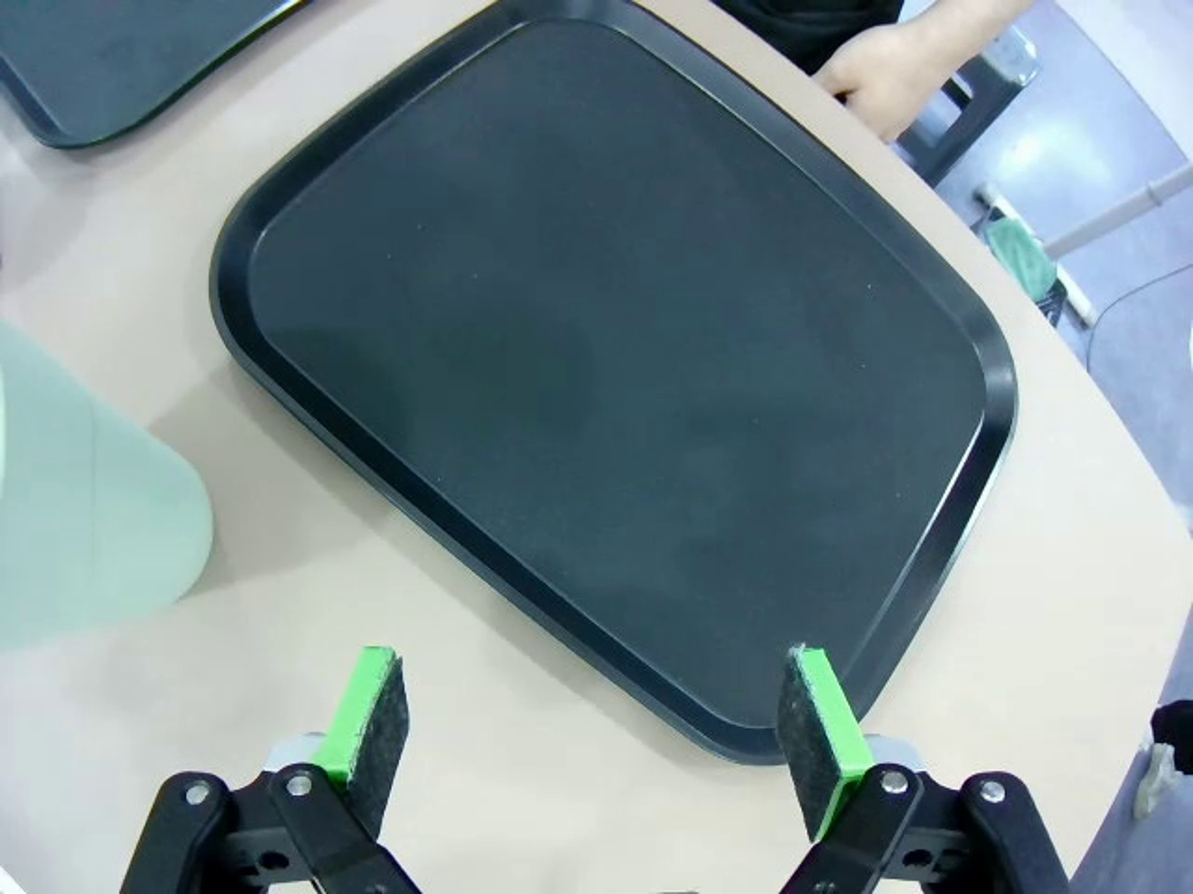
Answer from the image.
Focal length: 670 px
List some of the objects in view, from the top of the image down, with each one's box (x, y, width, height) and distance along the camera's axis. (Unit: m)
1. black plastic tray: [213, 0, 803, 762], 0.277 m
2. gray stool: [898, 28, 140, 158], 1.091 m
3. green cloth: [982, 218, 75, 86], 1.349 m
4. light green cup: [0, 322, 213, 326], 0.131 m

